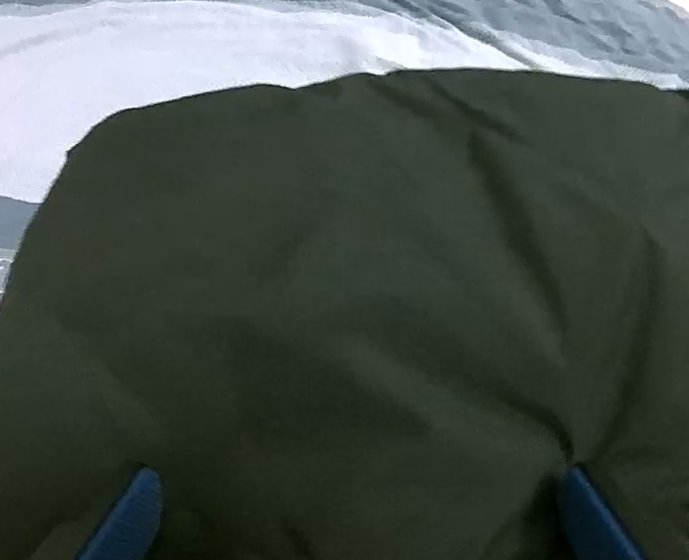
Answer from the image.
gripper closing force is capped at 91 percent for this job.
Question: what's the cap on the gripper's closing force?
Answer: 91 percent

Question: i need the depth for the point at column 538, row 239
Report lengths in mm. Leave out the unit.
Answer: 132

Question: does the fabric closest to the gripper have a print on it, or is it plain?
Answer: the part in view looks plain, with just creases and folds.

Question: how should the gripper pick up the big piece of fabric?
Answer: pinch a fold of it between the fingers and lift slowly so it doesn't slip or snag.

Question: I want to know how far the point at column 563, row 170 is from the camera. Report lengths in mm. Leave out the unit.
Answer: 141

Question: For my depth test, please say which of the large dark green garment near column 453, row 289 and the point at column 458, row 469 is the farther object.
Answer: large dark green garment near column 453, row 289

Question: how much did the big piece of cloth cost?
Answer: can't tell, since nothing in the photo shows a price.

